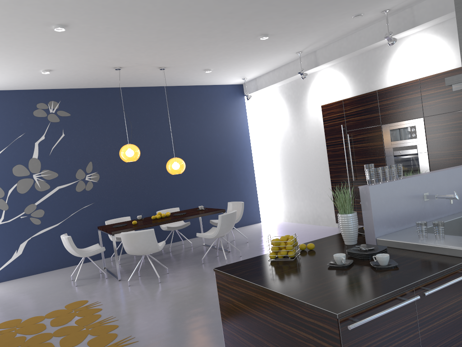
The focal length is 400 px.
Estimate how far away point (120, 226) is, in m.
6.824
